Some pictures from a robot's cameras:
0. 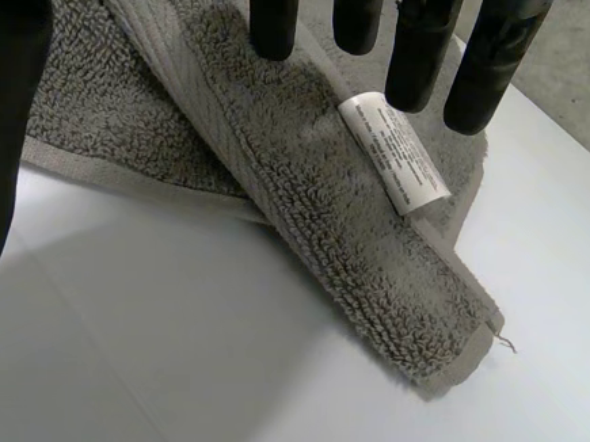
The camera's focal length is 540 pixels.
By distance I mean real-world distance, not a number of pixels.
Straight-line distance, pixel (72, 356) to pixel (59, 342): 0.5 centimetres.
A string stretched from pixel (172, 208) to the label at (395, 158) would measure 8.2 centimetres.
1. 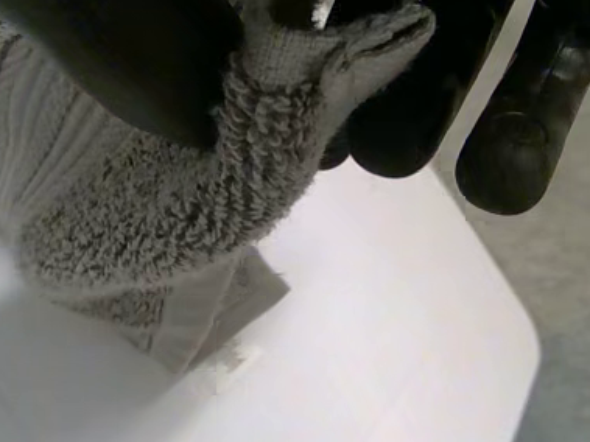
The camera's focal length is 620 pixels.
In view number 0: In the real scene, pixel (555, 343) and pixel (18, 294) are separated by 21.6 centimetres, point to point.
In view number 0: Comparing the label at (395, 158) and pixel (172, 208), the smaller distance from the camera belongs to pixel (172, 208).
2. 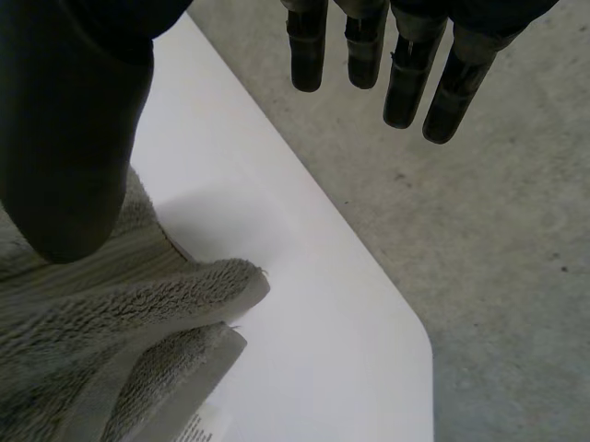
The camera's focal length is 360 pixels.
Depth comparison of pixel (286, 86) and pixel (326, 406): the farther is pixel (286, 86).
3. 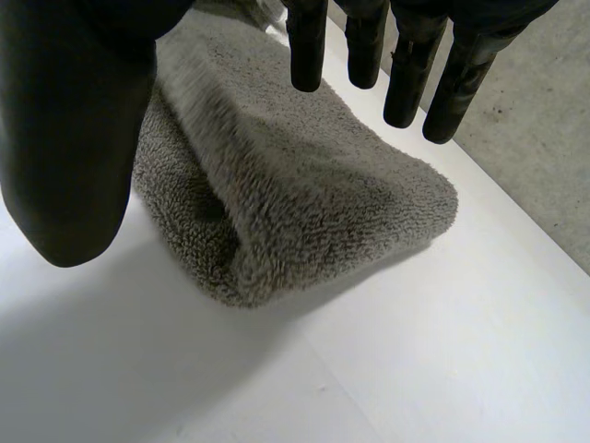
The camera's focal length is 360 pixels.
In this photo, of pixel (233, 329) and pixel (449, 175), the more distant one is pixel (449, 175).
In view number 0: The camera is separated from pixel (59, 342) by 11.9 centimetres.
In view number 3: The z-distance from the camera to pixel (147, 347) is 13.0 centimetres.
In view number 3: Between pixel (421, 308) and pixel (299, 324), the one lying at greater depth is pixel (421, 308).
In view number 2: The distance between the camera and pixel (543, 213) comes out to 47.9 centimetres.
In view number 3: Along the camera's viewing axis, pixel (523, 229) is 49.9 centimetres out.
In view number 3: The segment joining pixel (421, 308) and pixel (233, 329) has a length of 13.6 centimetres.
